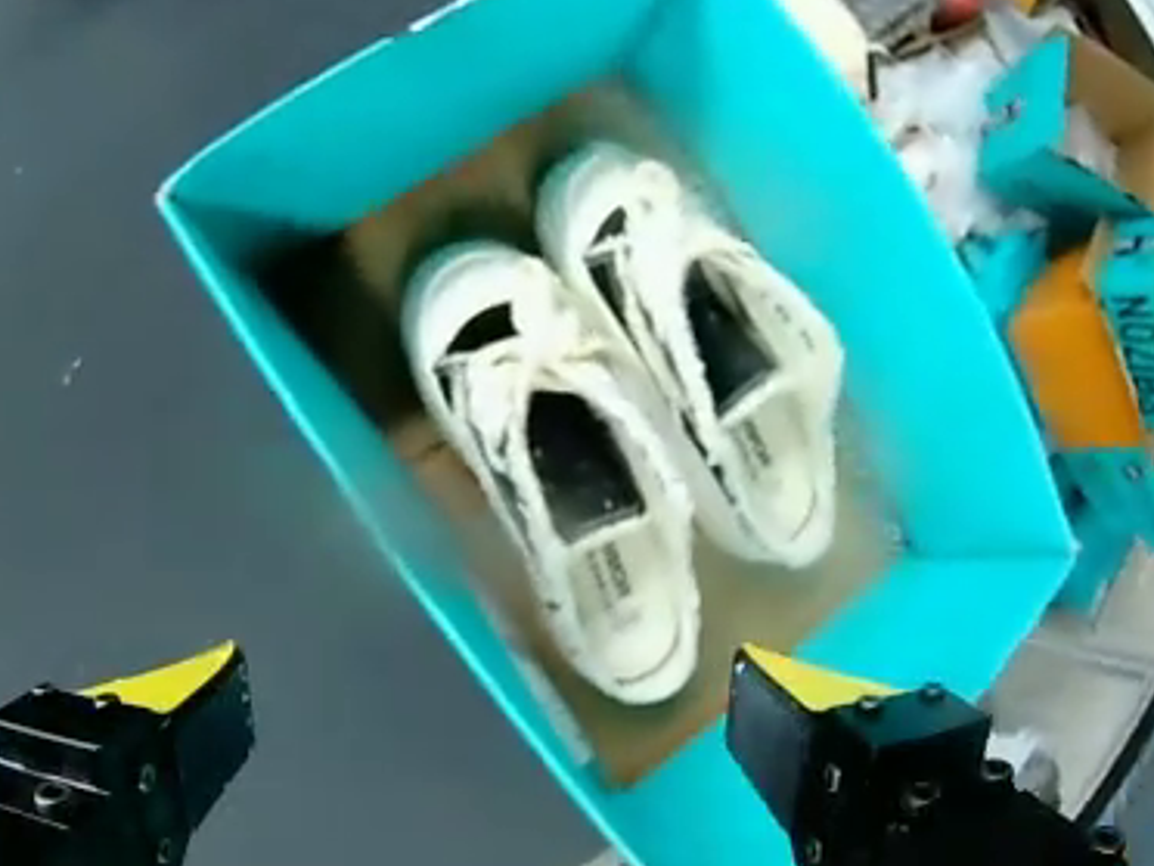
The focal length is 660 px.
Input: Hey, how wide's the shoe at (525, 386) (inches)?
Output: 3 inches
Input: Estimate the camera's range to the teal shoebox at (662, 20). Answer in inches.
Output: 12 inches
